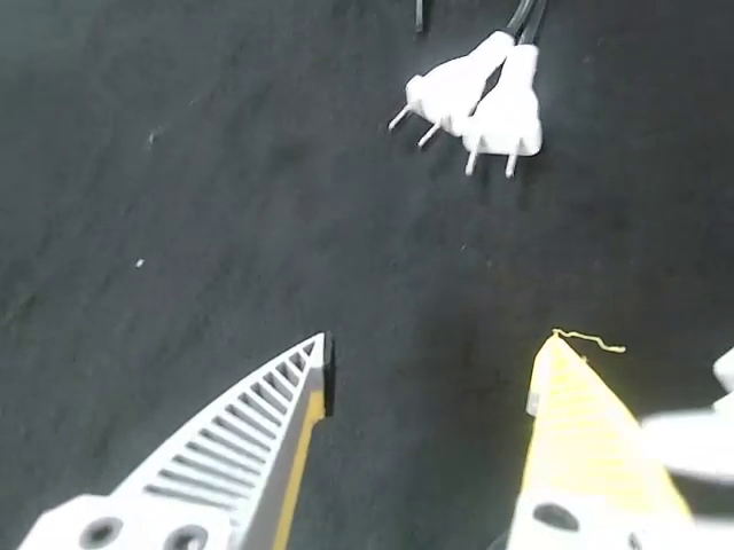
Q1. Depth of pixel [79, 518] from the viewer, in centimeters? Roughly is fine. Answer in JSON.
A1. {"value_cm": 7}

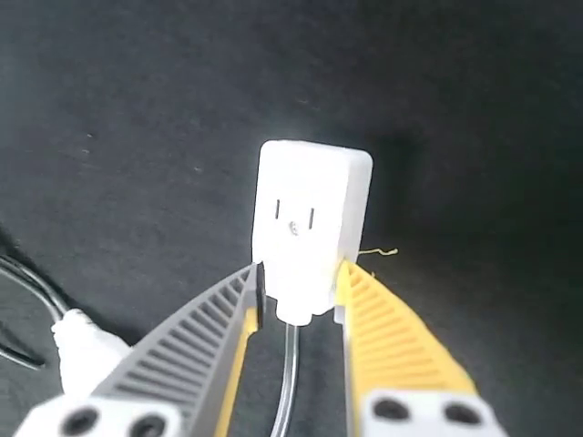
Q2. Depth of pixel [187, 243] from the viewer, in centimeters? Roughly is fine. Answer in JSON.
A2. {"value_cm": 17}

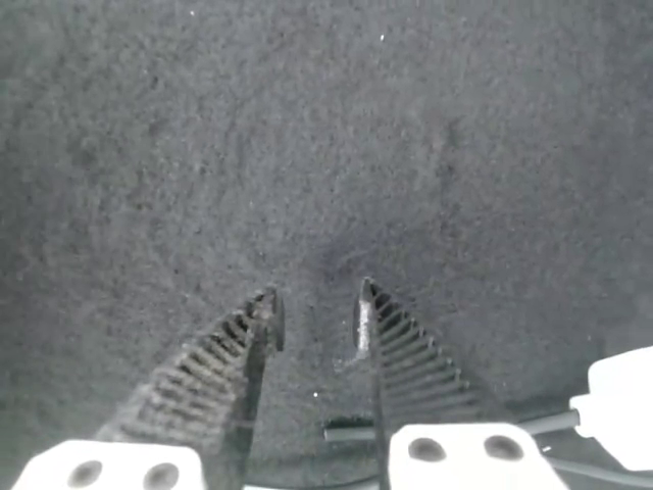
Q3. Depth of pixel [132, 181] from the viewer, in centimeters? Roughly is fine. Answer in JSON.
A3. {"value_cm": 13}

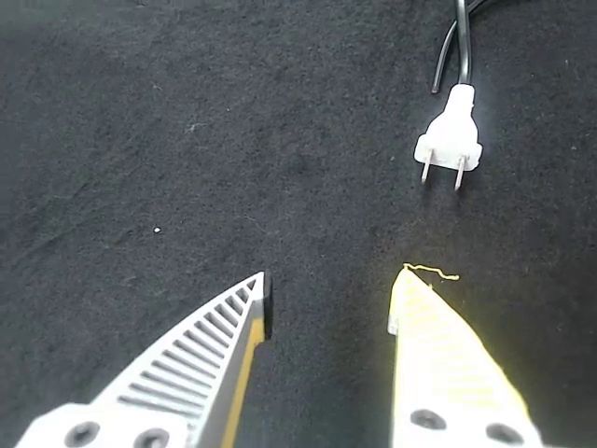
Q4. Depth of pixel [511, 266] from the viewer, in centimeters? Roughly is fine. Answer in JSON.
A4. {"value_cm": 16}

